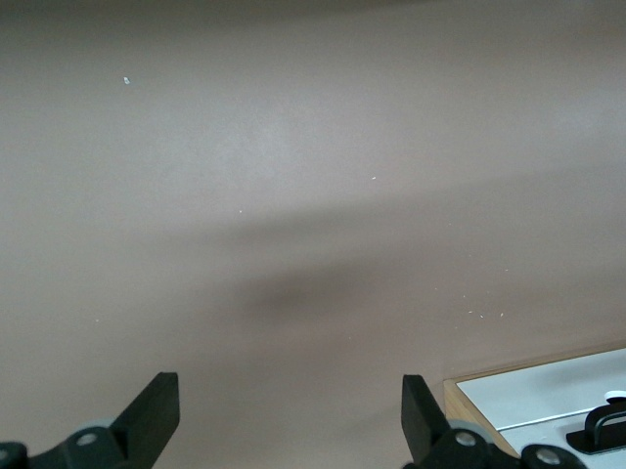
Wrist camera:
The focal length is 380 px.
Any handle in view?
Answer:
Yep
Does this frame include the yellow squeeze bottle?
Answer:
Nope
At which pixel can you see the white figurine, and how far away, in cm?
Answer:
I can't find the white figurine in this picture.
